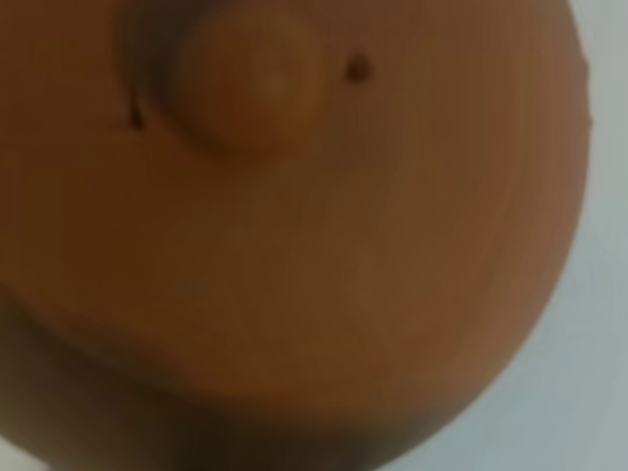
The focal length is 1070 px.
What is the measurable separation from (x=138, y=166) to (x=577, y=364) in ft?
1.418

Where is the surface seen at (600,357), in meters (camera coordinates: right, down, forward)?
(0.134, 0.058, 0.521)

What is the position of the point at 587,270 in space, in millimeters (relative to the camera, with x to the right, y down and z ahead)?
(126, 16, 512)

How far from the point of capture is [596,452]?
533 mm

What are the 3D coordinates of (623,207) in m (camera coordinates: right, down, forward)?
(0.138, -0.012, 0.500)

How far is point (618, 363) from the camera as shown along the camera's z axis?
1.701 ft

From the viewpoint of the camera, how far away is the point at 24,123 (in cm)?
12.2

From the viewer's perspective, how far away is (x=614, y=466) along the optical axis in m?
0.532

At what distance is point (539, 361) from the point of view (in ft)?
1.736

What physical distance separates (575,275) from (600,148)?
6.0 cm

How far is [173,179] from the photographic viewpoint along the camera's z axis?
12.4 centimetres

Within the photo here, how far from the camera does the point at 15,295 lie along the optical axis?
0.119 meters

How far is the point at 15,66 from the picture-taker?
4.83 inches

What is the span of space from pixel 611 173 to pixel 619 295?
57 mm

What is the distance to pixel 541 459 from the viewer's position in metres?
0.542
